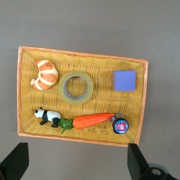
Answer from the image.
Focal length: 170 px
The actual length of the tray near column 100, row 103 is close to forty centimetres.
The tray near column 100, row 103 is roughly twenty-eight centimetres across.
